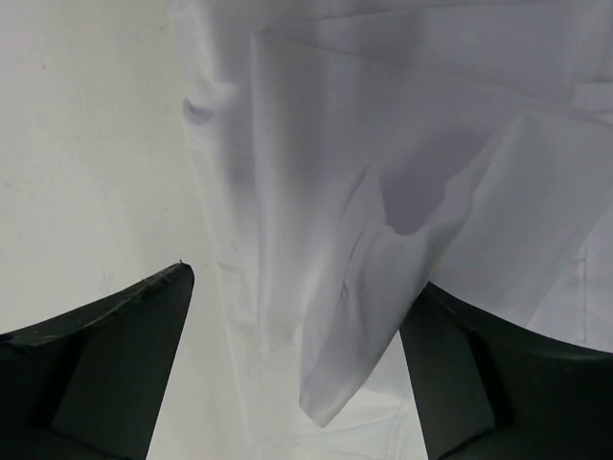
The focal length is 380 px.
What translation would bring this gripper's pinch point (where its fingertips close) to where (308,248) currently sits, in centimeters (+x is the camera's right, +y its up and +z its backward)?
(0.7, 0.9, -3.5)

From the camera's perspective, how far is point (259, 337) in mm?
242

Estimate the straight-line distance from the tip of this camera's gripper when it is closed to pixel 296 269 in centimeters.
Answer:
4.3

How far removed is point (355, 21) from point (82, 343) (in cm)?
13.0

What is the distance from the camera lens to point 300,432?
10.46 inches

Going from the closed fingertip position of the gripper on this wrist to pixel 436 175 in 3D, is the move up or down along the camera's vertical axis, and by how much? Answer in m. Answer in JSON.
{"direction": "up", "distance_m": 0.040}

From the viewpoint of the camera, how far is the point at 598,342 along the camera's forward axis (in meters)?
0.16

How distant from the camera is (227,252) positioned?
221 millimetres

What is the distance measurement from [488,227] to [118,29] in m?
0.20

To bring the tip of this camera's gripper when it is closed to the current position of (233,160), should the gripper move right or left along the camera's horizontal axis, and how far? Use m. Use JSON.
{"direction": "left", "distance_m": 0.029}

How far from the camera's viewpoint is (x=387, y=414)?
0.776 ft

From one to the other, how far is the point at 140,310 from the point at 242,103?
0.10 metres

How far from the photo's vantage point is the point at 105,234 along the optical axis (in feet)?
0.84

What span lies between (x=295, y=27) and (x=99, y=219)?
0.619 ft

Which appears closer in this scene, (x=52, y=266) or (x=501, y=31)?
(x=501, y=31)

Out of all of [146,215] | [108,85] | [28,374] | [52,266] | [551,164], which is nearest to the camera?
[28,374]

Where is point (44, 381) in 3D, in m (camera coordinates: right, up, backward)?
(-0.048, -0.027, -0.068)

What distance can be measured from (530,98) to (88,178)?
0.24 metres

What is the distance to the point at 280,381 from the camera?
9.86 inches

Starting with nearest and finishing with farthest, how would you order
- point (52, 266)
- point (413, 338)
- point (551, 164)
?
point (413, 338), point (551, 164), point (52, 266)

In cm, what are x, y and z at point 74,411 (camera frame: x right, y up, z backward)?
(-4.8, -3.7, -7.7)

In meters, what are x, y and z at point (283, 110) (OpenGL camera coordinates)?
(-0.010, 0.050, -0.153)

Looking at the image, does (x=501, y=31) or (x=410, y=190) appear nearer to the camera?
(x=501, y=31)

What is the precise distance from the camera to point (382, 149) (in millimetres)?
155

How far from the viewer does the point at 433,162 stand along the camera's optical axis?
15.3cm

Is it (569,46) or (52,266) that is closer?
(569,46)

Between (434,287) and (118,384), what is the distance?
93 mm
